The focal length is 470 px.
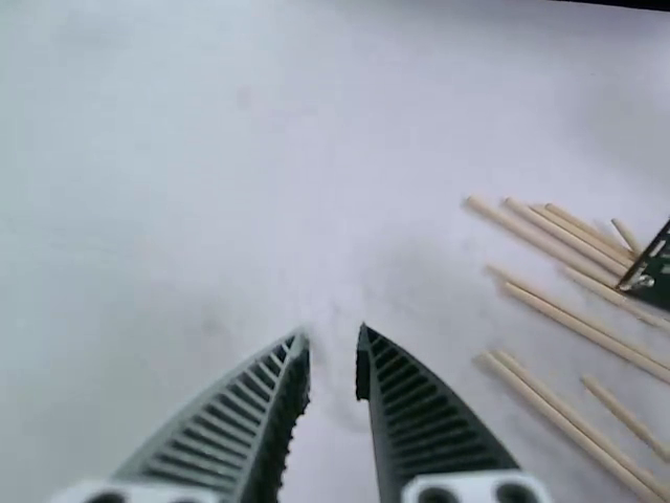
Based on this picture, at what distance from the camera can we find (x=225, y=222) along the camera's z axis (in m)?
0.308

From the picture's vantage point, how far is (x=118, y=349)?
268 mm

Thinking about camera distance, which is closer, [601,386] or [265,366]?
[265,366]

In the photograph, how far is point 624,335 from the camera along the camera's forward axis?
250mm

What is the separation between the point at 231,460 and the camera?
8.5 centimetres

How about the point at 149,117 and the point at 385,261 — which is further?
the point at 149,117

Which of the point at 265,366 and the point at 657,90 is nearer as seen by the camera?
the point at 265,366

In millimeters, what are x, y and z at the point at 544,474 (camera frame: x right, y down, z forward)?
(97, 103, 221)

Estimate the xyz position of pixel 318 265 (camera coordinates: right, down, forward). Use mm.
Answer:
(-10, 8, 286)

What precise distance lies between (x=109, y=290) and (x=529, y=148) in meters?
0.285

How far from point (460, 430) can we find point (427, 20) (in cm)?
38.5

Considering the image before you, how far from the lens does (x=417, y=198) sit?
306mm

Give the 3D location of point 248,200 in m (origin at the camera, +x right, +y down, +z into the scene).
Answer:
(-0.058, -0.034, 0.316)

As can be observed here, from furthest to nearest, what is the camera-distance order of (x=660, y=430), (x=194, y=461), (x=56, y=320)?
(x=56, y=320) > (x=660, y=430) > (x=194, y=461)

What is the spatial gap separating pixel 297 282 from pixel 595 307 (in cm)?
16.6

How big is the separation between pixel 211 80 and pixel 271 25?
79 millimetres

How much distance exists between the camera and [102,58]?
40.7 centimetres

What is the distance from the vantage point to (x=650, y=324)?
0.827 feet

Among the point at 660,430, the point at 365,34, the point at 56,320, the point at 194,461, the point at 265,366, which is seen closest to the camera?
the point at 194,461

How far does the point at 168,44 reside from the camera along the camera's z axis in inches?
16.15

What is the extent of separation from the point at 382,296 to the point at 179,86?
0.245 m

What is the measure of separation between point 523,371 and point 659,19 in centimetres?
32.3

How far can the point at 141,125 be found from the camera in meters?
0.360
